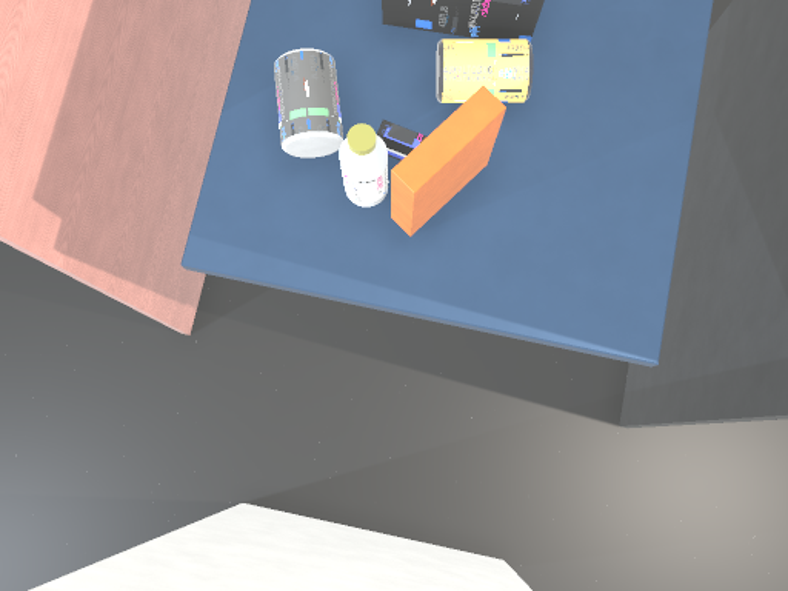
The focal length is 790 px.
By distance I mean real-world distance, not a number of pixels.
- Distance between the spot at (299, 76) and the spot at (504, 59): 24 cm
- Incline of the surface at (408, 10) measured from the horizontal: 90 degrees
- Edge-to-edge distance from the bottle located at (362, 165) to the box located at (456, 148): 2 cm
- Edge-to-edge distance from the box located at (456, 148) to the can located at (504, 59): 4 cm
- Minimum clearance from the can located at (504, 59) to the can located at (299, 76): 12 cm
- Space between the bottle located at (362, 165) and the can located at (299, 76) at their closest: 2 cm
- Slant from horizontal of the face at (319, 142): 88 degrees
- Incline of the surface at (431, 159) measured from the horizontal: 0 degrees
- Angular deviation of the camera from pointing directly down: 10 degrees
